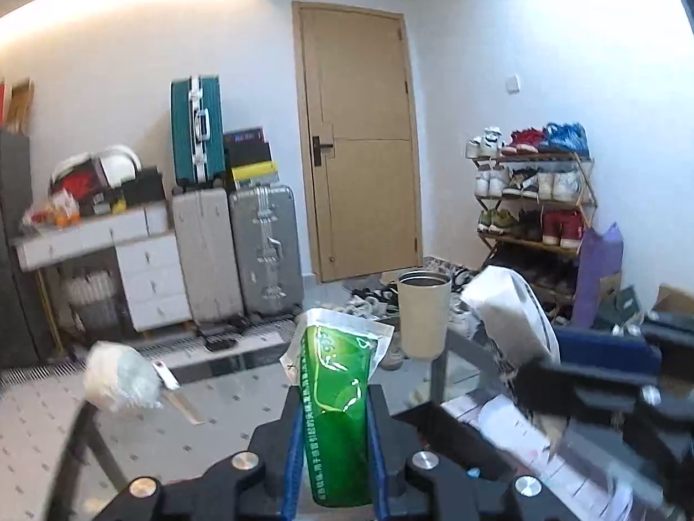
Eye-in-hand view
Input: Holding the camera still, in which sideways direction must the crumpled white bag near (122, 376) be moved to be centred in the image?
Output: right
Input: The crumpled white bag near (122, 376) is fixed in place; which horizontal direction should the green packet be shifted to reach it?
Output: left
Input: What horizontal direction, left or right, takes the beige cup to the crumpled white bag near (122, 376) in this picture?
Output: left
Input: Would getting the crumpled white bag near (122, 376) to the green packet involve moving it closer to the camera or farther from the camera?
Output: closer
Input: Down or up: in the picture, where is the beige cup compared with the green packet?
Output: up
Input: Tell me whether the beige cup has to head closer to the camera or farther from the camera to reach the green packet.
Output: closer
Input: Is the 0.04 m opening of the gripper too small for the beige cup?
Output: yes
